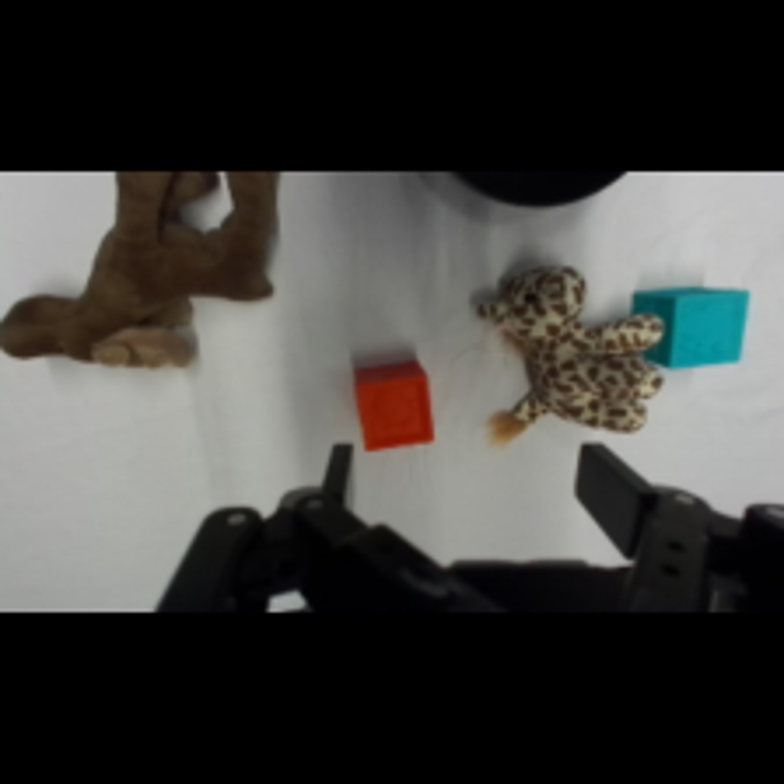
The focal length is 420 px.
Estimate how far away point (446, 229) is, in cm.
34.2
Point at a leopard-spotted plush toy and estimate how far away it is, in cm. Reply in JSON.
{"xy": [568, 358], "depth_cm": 31.8}
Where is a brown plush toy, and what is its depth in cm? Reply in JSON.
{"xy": [159, 271], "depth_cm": 28.4}
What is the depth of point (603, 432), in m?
0.401
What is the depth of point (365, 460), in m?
0.394
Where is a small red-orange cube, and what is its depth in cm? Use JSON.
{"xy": [393, 404], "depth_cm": 32.6}
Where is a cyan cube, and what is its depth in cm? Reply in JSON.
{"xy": [694, 327], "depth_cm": 32.2}
